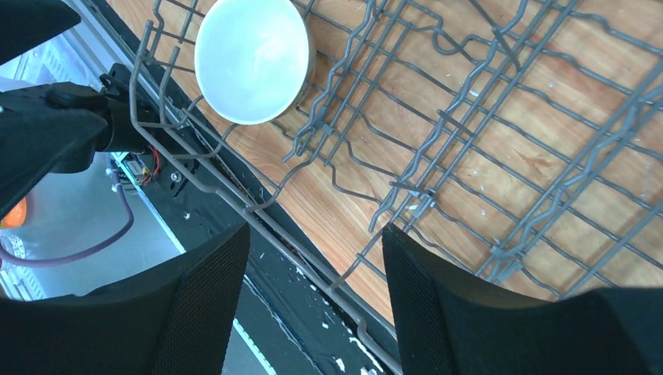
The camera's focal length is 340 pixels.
Which is at a greater distance from the camera, point x=549, y=248 or point x=422, y=355?
Comparing point x=422, y=355 and point x=549, y=248, the more distant object is point x=549, y=248.
Depth reading at point x=16, y=202? A rough figure will do.
The depth of point x=16, y=202 is 0.16 m.
Need depth of point x=520, y=109 from the camera. A rough figure will do.
From the viewpoint of this photo, point x=520, y=109 is 0.26 m away.
Which is at less depth: point x=613, y=149 or point x=357, y=162?
Point x=613, y=149 and point x=357, y=162 differ in depth, and the closer of them is point x=613, y=149.
Where along the depth axis is point x=474, y=169, counting from the camera? A rough figure will do.
The photo places point x=474, y=169 at a depth of 0.28 m.
If I drew a straight line from point x=549, y=248 to point x=613, y=149, how long would it be? A rough figure will do.
The segment joining point x=549, y=248 and point x=613, y=149 has a length of 0.08 m.
